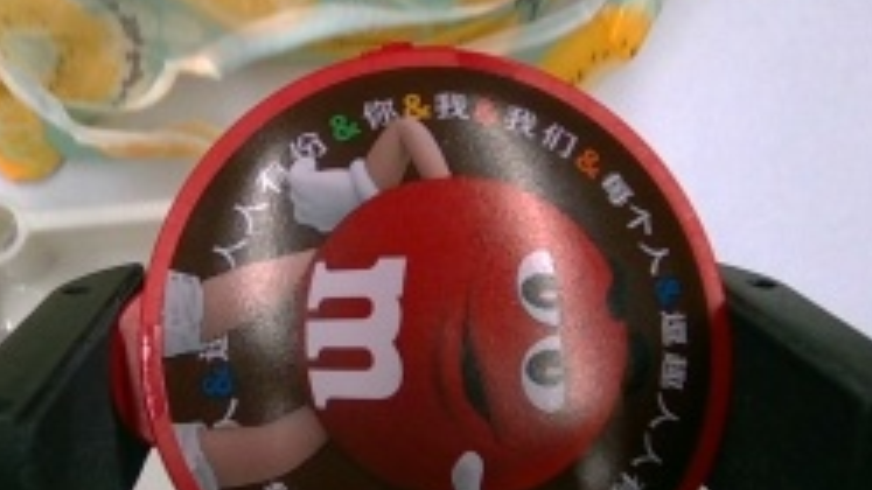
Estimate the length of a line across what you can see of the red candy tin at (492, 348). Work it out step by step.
Physical size ≈ 6.3 cm
Edges: (141, 348), (726, 348)
Size in pixels = 726 − 141 = 585 px
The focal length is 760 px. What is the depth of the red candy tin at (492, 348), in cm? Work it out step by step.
Depth = focal length × physical size ÷ size in pixels = 760 × 6.3 ÷ 585 = 8.2 cm
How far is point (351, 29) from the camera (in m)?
0.186
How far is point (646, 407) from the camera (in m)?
0.082
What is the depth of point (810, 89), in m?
0.277
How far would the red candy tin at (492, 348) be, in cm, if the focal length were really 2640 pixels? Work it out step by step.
Depth = focal length × physical size ÷ size in pixels = 2640 × 6.3 ÷ 585 = 28.4 cm
